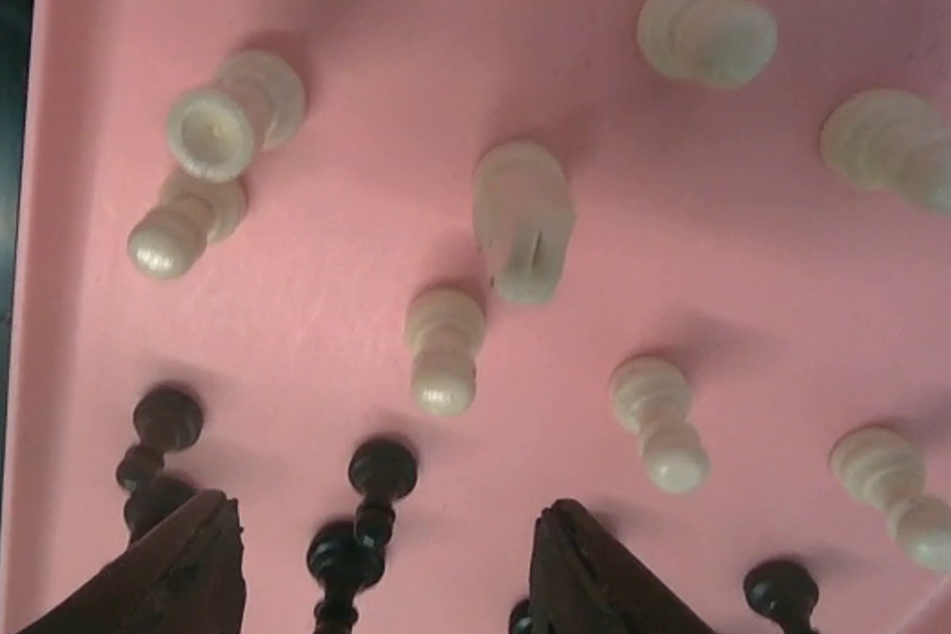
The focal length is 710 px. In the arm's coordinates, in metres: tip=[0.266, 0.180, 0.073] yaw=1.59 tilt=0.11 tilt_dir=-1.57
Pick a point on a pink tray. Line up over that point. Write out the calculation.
Pink tray: pixel (463, 22)
Where the gripper would land: (414, 397)
Error right in the image ≈ 0.005 m
Error up in the image ≈ 0.060 m
Image right, in the arm's axes = (cos(yaw), sin(yaw)) = (cos(1.59), sin(1.59)) = (-0.019, 1.000)
Image up, in the arm's axes = (-sin(yaw), cos(yaw)) = (-1.000, -0.019)
Move = error right * image right + error up * image up = 0.005 * (-0.019, 1.000) + 0.060 * (-1.000, -0.019) = (-0.060, 0.004) m
Target = tip + move = (0.266, 0.180) + (-0.060, 0.004) = (0.206, 0.184) m
Length of the move = sqrt((-0.060)^2 + 0.004^2) = 0.060 m
Lined up to begin with (within 0.02 m)? 0.060 >= 0.02, so no
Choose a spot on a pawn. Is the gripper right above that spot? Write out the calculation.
Pawn: pixel (648, 386)
Where the gripper would land: (414, 397)
Error right in the image ≈ 0.045 m
Error up in the image ≈ -0.007 m
Image right, in the arm's axes = (cos(yaw), sin(yaw)) = (cos(1.59), sin(1.59)) = (-0.019, 1.000)
Image up, in the arm's axes = (-sin(yaw), cos(yaw)) = (-1.000, -0.019)
Move = error right * image right + error up * image up = 0.045 * (-0.019, 1.000) + (-0.007) * (-1.000, -0.019) = (0.006, 0.045) m
Target = tip + move = (0.266, 0.180) + (0.006, 0.045) = (0.272, 0.225) m
Length of the move = sqrt(0.006^2 + 0.045^2) = 0.045 m
Lined up (within 0.02 m)? 0.045 >= 0.02, so no
